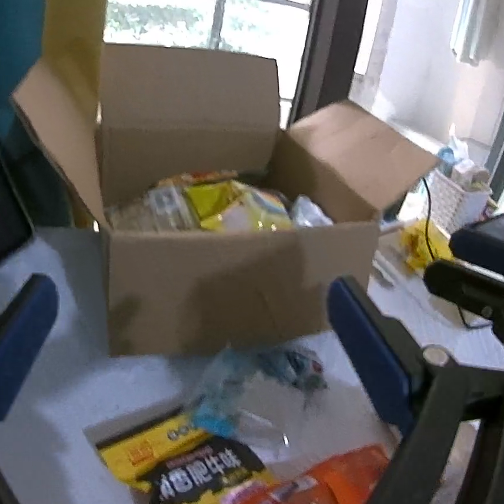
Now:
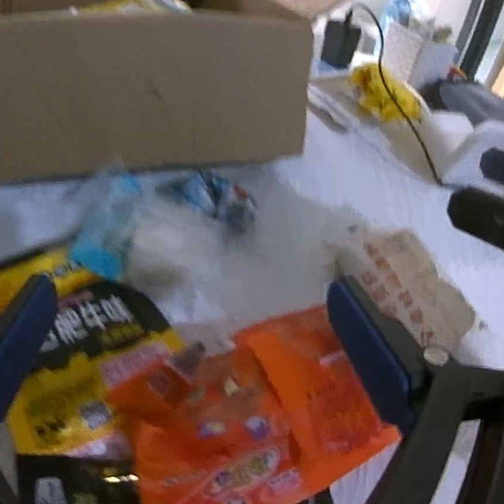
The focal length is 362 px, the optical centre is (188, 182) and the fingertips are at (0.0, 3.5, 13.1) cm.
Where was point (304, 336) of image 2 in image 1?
[359, 470]
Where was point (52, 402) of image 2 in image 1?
out of view
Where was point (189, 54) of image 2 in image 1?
[287, 263]
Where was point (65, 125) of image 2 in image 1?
[188, 320]
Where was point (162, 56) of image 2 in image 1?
[267, 266]
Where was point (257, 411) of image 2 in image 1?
out of view
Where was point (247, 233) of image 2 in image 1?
[317, 392]
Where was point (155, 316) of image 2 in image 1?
[254, 459]
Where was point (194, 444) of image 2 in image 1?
out of view
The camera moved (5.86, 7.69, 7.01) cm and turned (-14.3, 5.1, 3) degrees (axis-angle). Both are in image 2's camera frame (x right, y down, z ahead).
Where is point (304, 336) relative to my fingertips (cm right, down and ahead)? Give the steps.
In image 1: (359, 470)
Lens distortion: too large to triangulate
Depth by eye ≈ 16.7 cm
Right of the camera ≈ 6.0 cm
Down from the camera ≈ 7.9 cm
From the fingertips = (right, down, depth) − fingertips = (6.0, 7.9, 16.7) − (0.0, 3.5, 13.1) = (6.0, 4.4, 3.6) cm
Would the fingertips close on that exact spot? no
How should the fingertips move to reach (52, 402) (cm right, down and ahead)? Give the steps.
In image 1: out of view, so can't triangulate
Depth by eye ≈ 14.3 cm
Right of the camera ≈ -6.6 cm
Down from the camera ≈ 10.7 cm
From the fingertips = (right, down, depth) − fingertips = (-6.6, 10.7, 14.3) − (0.0, 3.5, 13.1) = (-6.6, 7.2, 1.2) cm
Would the fingertips close on that exact spot? no
